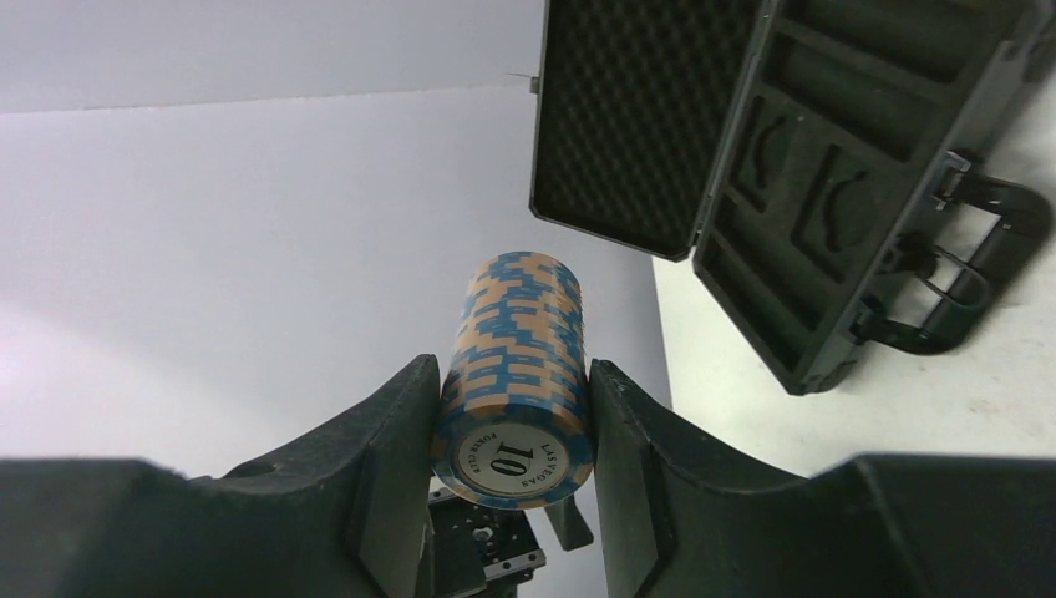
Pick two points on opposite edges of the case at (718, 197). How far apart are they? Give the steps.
Physical span: about 47.4 cm
Opposite edges: (532, 197), (1041, 197)
Span in pixels = 1041 - 532 = 509 px
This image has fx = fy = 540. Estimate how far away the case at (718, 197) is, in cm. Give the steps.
Distance from the camera = focal length * physical span / span in pixels = 540 * 47.4 / 509 = 50.3 cm
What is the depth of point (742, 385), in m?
0.647
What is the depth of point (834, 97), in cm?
41.7
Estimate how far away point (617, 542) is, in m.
0.102
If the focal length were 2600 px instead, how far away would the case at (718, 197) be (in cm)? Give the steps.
Distance from the camera = focal length * physical span / span in pixels = 2600 * 47.4 / 509 = 242.1 cm
